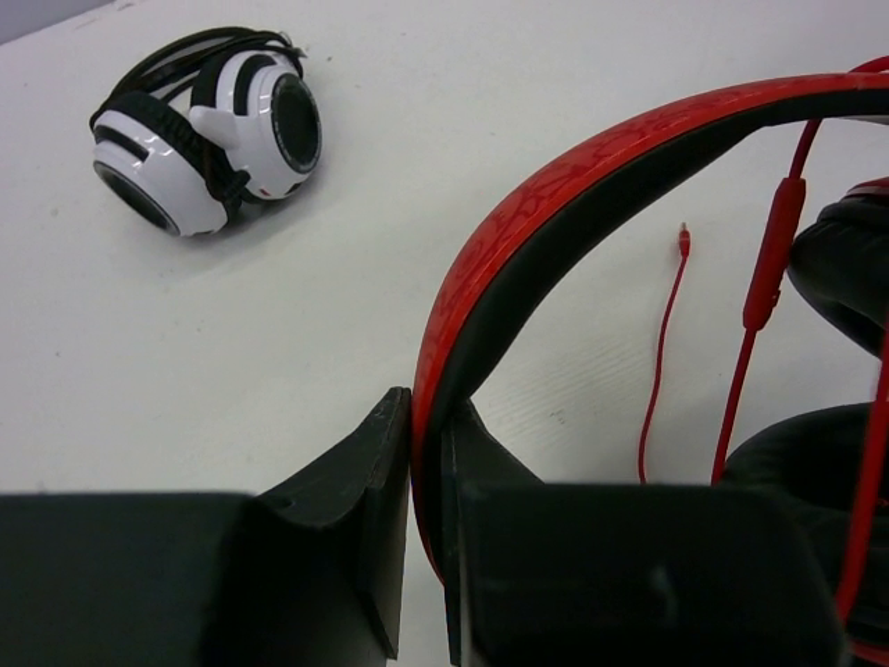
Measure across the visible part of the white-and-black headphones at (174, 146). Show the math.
Actual size ≈ 14.7 cm
Edge pixels: (104, 181), (303, 83)
Size in the image = √((303 − 104)² + (181 − 83)²) = 222 px
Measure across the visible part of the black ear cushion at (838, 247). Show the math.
Actual size ≈ 3.3 cm
Edge pixels: (838, 203), (838, 328)
Size in the image = 328 − 203 = 125 px
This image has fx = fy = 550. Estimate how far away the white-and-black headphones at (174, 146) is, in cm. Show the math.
Depth = focal length × actual size ÷ size in the image = 550 × 14.7 ÷ 222 = 36.4 cm
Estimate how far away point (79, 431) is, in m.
0.348
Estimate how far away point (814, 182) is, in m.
0.382
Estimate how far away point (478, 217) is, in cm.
39.3
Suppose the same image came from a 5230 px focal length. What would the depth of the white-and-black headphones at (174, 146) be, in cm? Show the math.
Depth = focal length × actual size ÷ size in the image = 5230 × 14.7 ÷ 222 = 346.3 cm
